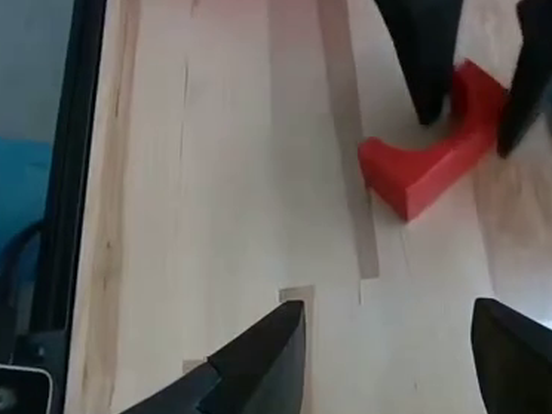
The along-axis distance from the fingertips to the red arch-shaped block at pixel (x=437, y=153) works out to 9 centimetres.
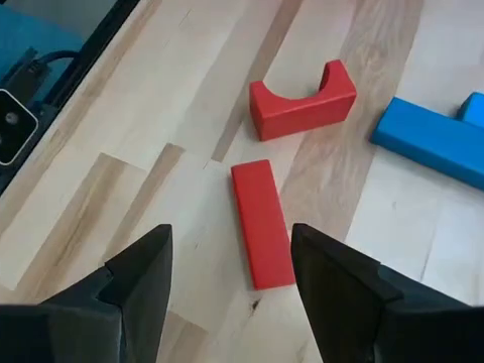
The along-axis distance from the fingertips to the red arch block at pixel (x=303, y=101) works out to 11 centimetres.
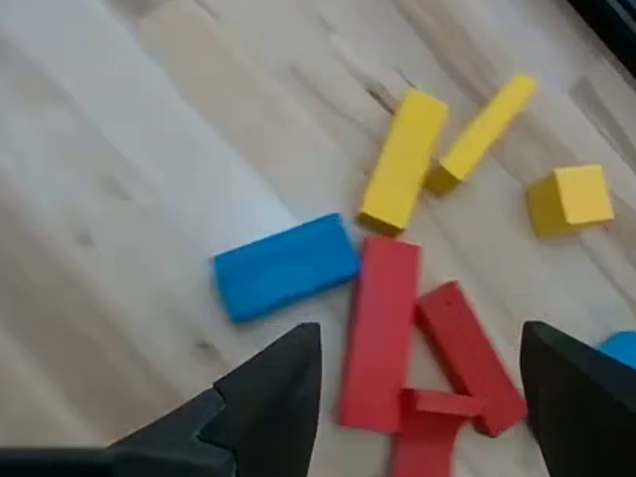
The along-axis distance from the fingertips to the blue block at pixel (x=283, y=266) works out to 11 centimetres.
